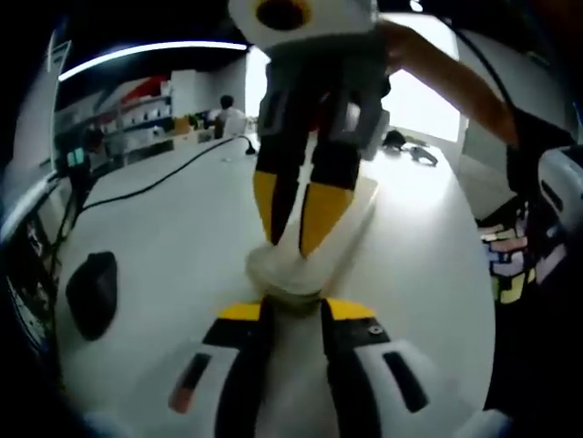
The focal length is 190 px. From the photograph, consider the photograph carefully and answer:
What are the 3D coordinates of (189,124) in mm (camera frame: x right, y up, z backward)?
(-1636, 1400, -2344)

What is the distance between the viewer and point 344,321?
0.078m

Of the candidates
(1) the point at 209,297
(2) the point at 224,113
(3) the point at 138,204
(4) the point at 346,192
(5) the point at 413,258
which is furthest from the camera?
(2) the point at 224,113

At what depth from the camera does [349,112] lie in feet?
0.304

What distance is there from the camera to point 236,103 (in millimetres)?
3631

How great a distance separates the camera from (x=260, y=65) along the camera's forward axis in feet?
9.327

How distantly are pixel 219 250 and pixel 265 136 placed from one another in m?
0.116

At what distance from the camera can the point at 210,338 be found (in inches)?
2.44

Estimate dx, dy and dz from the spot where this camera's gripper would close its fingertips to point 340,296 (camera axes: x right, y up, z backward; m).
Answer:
(0.035, -0.009, -0.007)

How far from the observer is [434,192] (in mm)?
335

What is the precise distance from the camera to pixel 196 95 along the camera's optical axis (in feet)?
11.503

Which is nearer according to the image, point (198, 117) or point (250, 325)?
point (250, 325)

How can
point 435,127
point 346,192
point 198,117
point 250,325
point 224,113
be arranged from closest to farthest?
point 250,325 < point 346,192 < point 435,127 < point 224,113 < point 198,117

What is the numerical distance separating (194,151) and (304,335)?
82.4 centimetres

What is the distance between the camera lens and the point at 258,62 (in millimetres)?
2846

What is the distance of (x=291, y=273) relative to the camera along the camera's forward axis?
0.398 ft

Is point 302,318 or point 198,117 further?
point 198,117

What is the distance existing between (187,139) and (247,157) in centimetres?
232.8

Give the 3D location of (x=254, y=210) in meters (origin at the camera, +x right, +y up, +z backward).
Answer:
(-0.056, 0.008, -0.247)

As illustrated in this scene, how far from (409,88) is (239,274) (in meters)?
2.626

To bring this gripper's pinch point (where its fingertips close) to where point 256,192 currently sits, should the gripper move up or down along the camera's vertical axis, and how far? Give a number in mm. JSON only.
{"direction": "up", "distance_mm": 66}

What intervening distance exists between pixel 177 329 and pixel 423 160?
93.9cm

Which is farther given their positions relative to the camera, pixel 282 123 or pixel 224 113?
pixel 224 113

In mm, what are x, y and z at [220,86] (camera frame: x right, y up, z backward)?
(-1897, 3244, -3685)

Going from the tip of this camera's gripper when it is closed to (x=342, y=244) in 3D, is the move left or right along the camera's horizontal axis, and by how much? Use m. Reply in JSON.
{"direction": "right", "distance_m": 0.041}

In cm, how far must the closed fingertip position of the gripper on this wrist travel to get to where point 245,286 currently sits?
4.0

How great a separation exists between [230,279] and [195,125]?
307.7 cm
